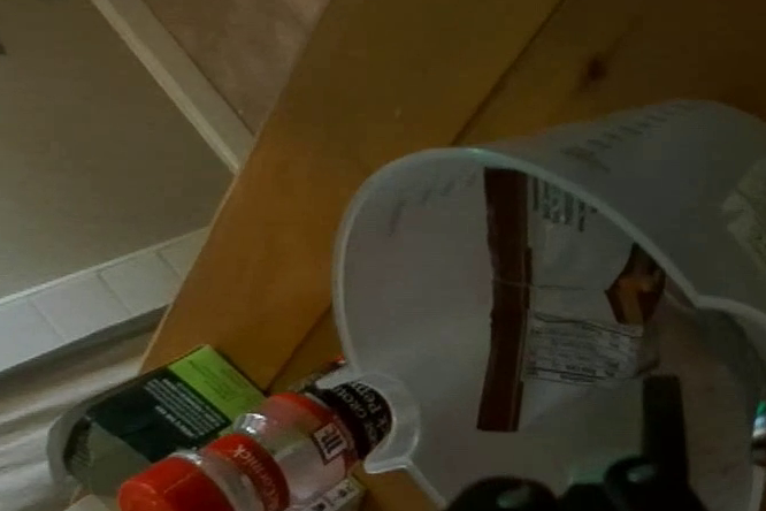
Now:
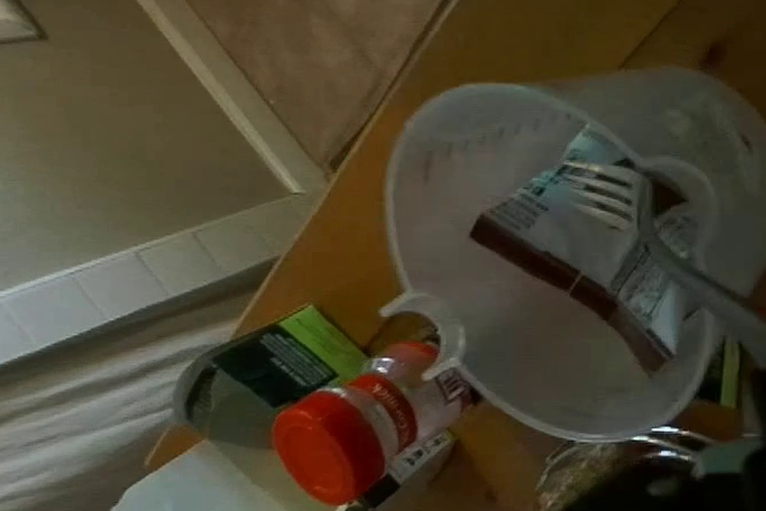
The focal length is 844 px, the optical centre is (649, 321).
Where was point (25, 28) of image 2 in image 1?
out of view
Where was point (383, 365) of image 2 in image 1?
[253, 424]
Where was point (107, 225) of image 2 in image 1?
[66, 244]
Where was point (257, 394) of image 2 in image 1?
[134, 448]
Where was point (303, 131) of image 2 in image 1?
hidden
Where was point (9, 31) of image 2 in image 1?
out of view
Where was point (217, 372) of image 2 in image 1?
[92, 425]
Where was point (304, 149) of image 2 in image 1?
hidden
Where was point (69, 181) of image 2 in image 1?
[26, 199]
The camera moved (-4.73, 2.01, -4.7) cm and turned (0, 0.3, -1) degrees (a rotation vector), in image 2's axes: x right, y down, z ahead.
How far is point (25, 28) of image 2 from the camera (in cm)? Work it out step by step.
In image 1: out of view, so can't triangulate
Estimated depth ≈ 154.6 cm
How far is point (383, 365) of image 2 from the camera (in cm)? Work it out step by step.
In image 1: (253, 424)
Lens distortion: small
With the camera's turn undone = (253, 424) rotated by (0, -0.3, 1) degrees = (246, 417)
Disparity in x = 246 - 383 = -137 px
Pixels from centre = 246 - 649 = -403 px
Depth = (focal length × move right - pixels from centre × move ahead) / disparity = (844 × (-4.73) - (-403) × (-4.7)) / (-137) = (-3992.12 - 1894.1) / (-137) = -5886.22 / (-137) = 43.0 cm
